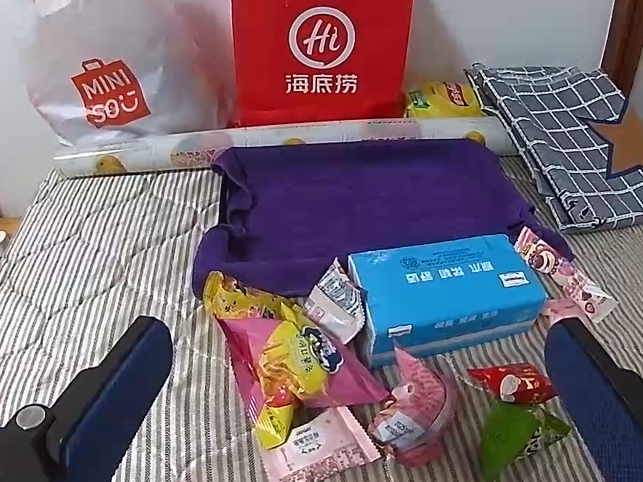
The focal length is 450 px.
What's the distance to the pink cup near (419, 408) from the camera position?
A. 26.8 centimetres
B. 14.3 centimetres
A.

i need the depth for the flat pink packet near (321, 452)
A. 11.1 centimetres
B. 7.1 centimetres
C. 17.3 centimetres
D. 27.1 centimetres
D.

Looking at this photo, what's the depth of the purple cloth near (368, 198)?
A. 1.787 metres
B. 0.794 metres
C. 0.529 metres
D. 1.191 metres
C.

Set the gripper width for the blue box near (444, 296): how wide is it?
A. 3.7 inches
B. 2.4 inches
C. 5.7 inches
A.

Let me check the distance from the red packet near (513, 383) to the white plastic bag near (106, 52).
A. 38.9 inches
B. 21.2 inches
B.

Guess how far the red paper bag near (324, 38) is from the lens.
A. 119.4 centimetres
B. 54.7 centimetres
B.

